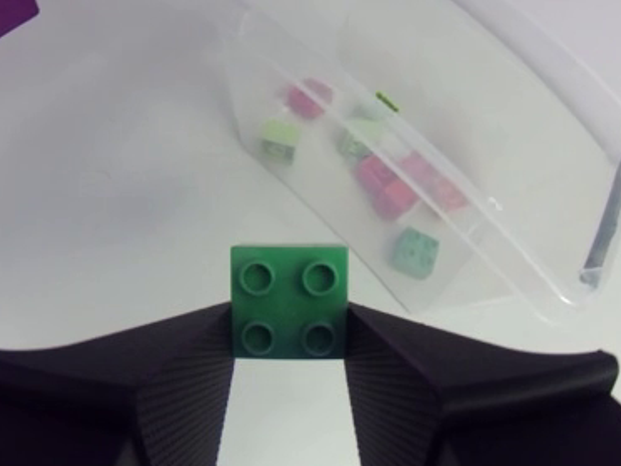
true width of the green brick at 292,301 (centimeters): 3
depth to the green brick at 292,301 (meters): 0.10
